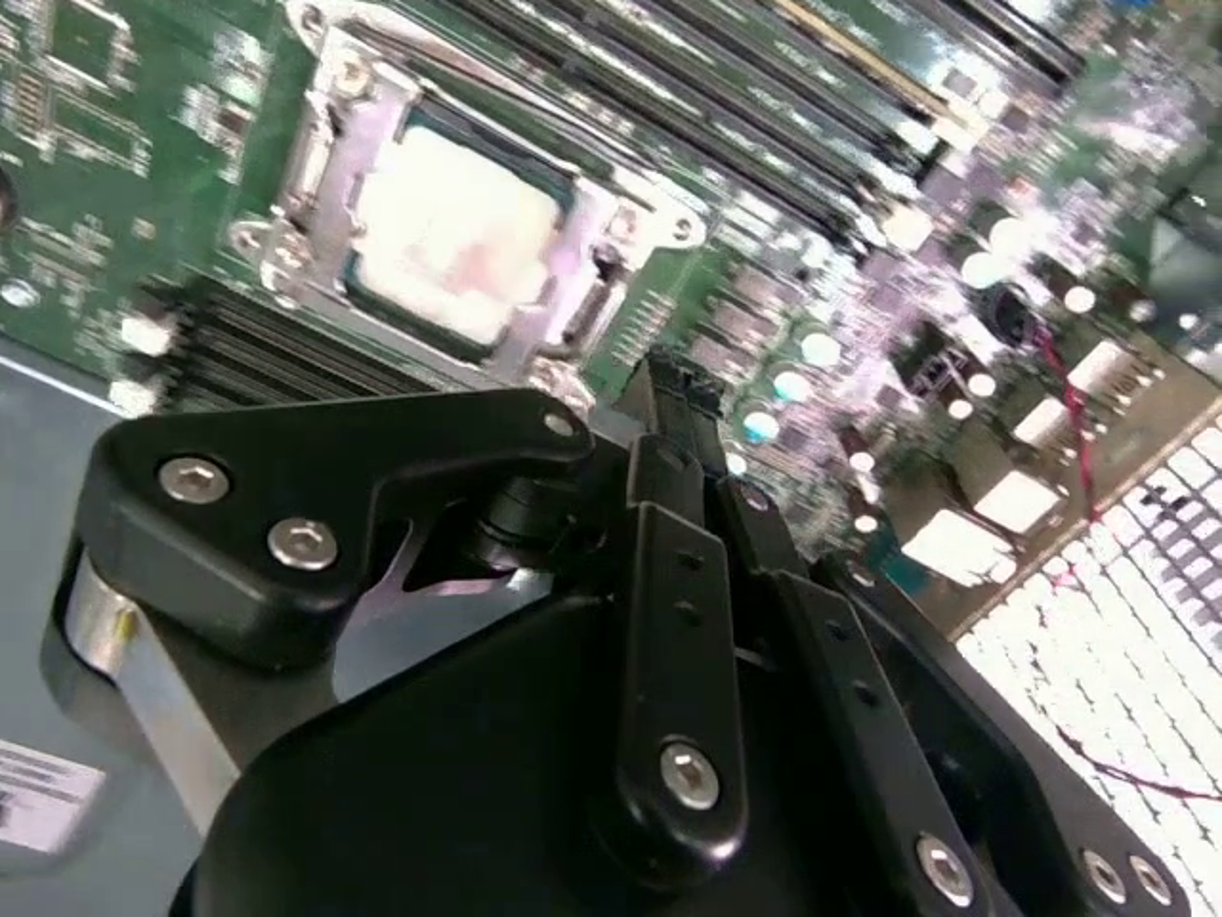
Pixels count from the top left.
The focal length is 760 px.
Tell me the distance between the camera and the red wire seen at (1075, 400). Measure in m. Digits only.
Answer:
0.187
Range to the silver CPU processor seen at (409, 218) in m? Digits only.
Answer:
0.179
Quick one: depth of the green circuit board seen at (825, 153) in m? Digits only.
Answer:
0.170
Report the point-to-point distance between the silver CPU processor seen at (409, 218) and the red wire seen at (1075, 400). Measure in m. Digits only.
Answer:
0.169
